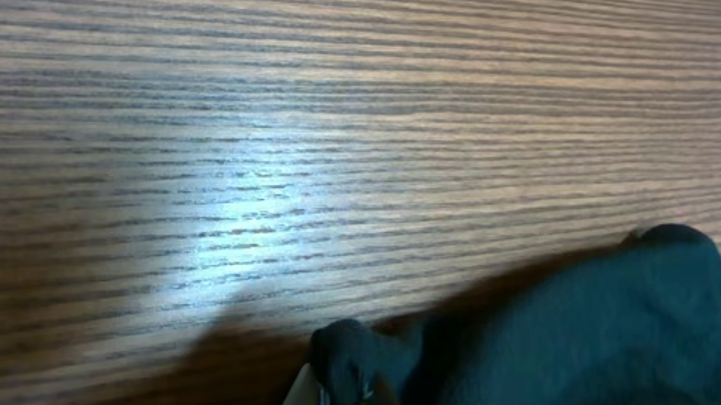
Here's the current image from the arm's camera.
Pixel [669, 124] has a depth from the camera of 21.5 centimetres.
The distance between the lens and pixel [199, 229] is 13.0 centimetres.
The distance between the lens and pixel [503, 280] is 17.1 centimetres.
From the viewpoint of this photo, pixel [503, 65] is 17.8 centimetres away.
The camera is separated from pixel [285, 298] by 13.8 centimetres.
